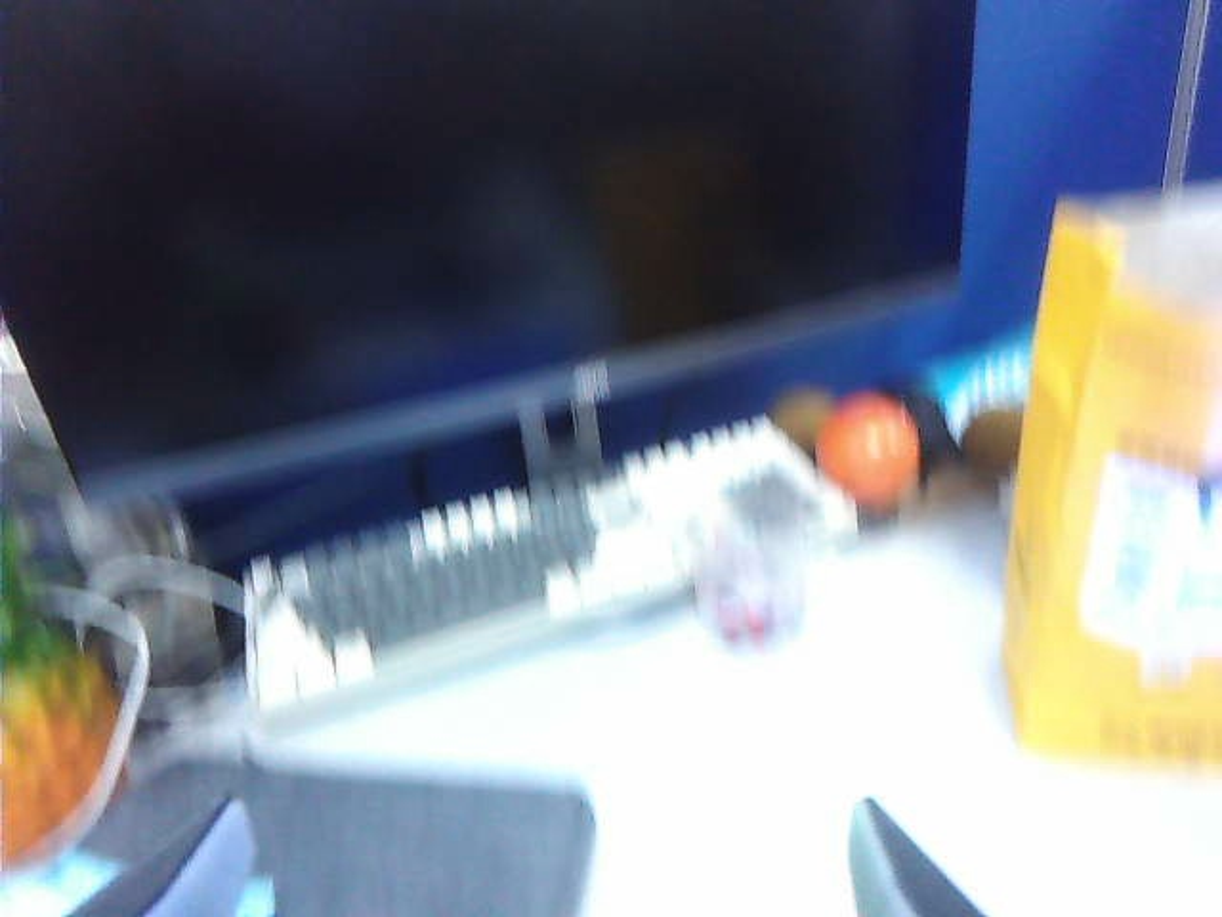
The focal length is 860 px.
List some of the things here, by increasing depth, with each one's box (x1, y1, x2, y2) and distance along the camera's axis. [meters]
- yellow cardboard box: [1004, 185, 1222, 762]; 0.413 m
- black mouse pad: [84, 762, 594, 917]; 0.438 m
- orange pineapple toy: [0, 516, 118, 867]; 0.458 m
- black computer monitor: [0, 0, 972, 493]; 0.468 m
- white cable: [25, 586, 151, 864]; 0.506 m
- white cable: [88, 554, 244, 615]; 0.544 m
- white and gray keyboard: [244, 418, 855, 726]; 0.614 m
- orange ball: [815, 392, 920, 512]; 0.653 m
- brown round object: [962, 407, 1023, 478]; 0.674 m
- brown round object: [769, 388, 836, 453]; 0.749 m

